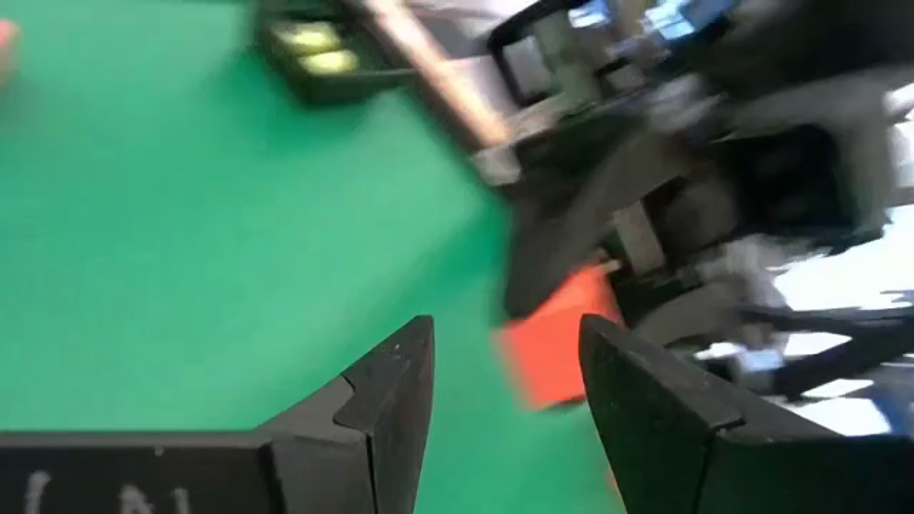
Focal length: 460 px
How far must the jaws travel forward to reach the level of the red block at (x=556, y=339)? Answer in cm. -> 2.4
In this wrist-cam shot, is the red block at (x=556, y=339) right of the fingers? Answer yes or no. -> yes
